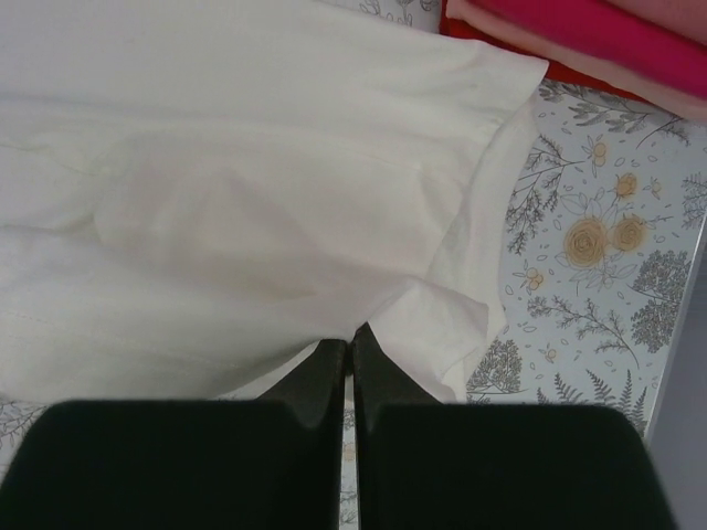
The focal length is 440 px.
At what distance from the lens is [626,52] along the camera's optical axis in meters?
0.252

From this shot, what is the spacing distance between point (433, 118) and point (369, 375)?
0.245 m

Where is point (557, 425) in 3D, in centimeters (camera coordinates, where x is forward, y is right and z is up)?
(3.3, 1.6, -1.2)

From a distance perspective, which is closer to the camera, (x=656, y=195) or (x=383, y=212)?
(x=383, y=212)

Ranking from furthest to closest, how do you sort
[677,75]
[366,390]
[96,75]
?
[677,75], [96,75], [366,390]

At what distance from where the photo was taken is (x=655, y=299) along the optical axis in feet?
1.204

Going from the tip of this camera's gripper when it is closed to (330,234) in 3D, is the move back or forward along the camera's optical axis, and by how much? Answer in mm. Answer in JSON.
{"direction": "forward", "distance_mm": 144}

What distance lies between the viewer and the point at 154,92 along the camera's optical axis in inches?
10.01

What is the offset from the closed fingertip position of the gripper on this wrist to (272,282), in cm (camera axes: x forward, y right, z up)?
(14.0, -5.3, 1.1)

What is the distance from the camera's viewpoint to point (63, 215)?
254 mm

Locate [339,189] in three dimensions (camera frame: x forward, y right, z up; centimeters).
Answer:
(29.0, -0.9, 5.4)

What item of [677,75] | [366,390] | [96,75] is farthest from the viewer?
[677,75]

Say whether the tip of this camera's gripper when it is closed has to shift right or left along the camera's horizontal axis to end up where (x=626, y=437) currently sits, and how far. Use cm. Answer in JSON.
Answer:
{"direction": "right", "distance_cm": 2.2}

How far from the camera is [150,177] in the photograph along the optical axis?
10.30 inches

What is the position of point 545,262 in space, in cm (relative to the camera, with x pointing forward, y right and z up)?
(33.6, 14.8, 0.6)

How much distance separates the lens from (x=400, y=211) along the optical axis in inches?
11.89

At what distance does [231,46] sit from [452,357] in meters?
0.220

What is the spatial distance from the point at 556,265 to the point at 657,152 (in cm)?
12.3

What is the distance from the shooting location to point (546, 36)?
0.819 feet

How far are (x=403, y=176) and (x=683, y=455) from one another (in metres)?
0.375

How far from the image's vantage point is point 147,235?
0.267 metres

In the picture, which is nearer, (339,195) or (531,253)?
(339,195)

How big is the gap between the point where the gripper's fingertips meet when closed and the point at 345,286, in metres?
0.149

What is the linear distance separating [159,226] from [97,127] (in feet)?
0.216

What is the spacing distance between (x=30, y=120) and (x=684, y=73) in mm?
392

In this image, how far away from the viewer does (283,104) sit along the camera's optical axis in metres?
0.272

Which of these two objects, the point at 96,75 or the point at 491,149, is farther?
the point at 491,149
